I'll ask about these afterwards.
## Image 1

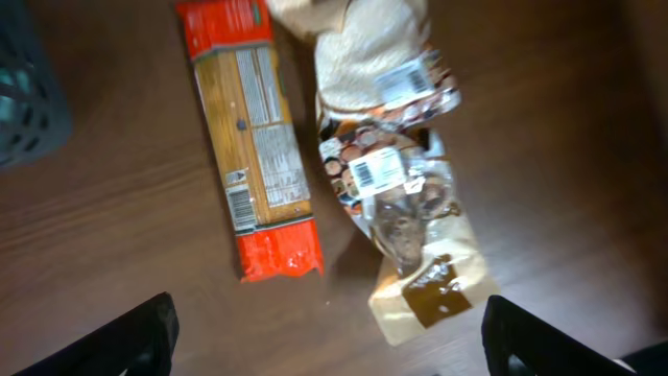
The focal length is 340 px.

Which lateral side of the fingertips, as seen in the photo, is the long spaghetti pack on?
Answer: left
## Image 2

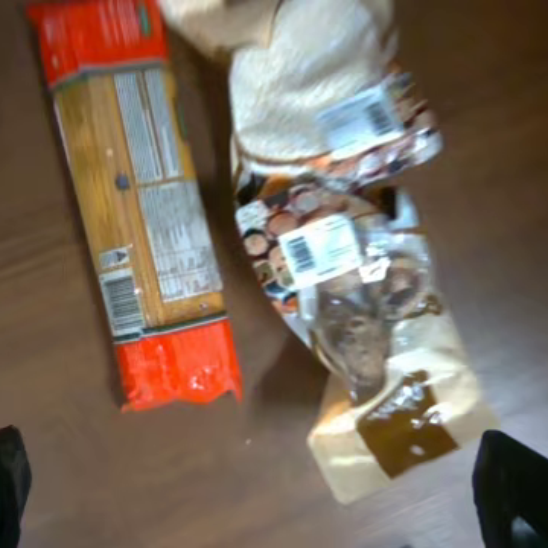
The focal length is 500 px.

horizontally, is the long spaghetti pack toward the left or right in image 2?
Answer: left
